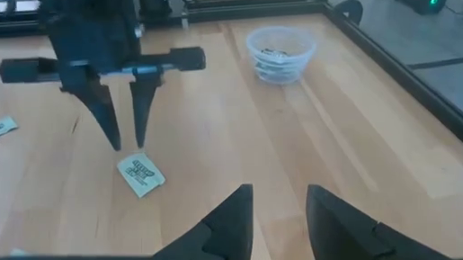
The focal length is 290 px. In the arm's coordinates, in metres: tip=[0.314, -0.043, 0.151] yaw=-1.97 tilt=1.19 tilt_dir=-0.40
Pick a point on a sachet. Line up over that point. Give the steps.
Sachet: at (140, 172)
Going straight down, the gripper lands: below the image
Gap right in the image ≈ -0.136 m
Gap up in the image ≈ 0.157 m
Image right, in the arm's axes = (cos(yaw), sin(yaw)) = (cos(-1.97), sin(-1.97)) = (-0.389, -0.921)
Image up, in the arm's axes = (-sin(yaw), cos(yaw)) = (0.921, -0.389)
Move = gap right × image right + gap up × image up = -0.136 × (-0.389, -0.921) + 0.157 × (0.921, -0.389) = (0.198, 0.064) m
Goal = tip + move = (0.314, -0.043) + (0.198, 0.064) = (0.512, 0.021) m
Distance to move = √(0.198² + 0.064²) = 0.208 m
Lined up before the move (within 0.02 m)? 0.208 ≥ 0.02, so no
